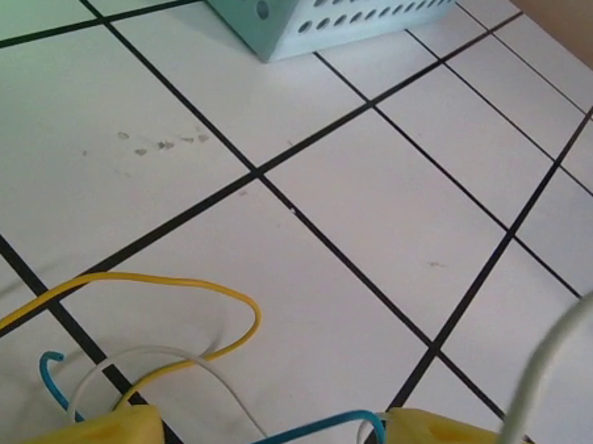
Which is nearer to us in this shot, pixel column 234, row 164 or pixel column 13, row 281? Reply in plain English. Pixel column 13, row 281.
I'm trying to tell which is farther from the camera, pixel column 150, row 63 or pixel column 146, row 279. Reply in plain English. Pixel column 150, row 63 lies farther out.
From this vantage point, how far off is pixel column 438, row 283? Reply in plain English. About 22.8 cm.
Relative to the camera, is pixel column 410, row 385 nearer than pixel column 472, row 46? Yes.
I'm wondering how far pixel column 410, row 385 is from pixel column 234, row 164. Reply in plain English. Straight line: 11.0 cm.
